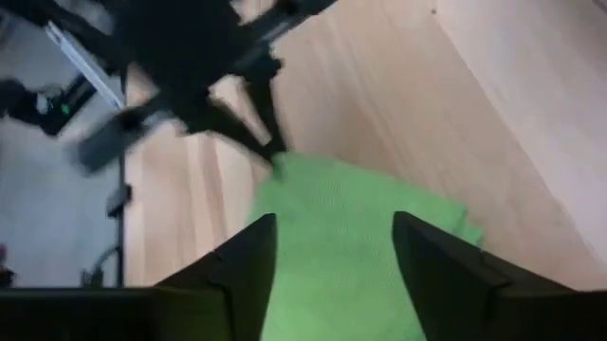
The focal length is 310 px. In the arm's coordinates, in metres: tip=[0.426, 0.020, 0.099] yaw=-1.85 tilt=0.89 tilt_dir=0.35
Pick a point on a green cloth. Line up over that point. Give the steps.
Green cloth: pixel (332, 236)
Where the gripper would land: (423, 246)
Error right in the image ≈ -0.064 m
Error up in the image ≈ 0.011 m
Image right, in the arm's axes = (cos(yaw), sin(yaw)) = (cos(-1.85), sin(-1.85)) = (-0.276, -0.961)
Image up, in the arm's axes = (-sin(yaw), cos(yaw)) = (0.961, -0.276)
Move = error right × image right + error up × image up = -0.064 × (-0.276, -0.961) + 0.011 × (0.961, -0.276) = (0.028, 0.058) m
New position = tip + move = (0.426, 0.020) + (0.028, 0.058) = (0.454, 0.078) m
Length of the move = √(0.028² + 0.058²) = 0.064 m
Lined up to begin with (within 0.02 m)? 0.064 ≥ 0.02, so no
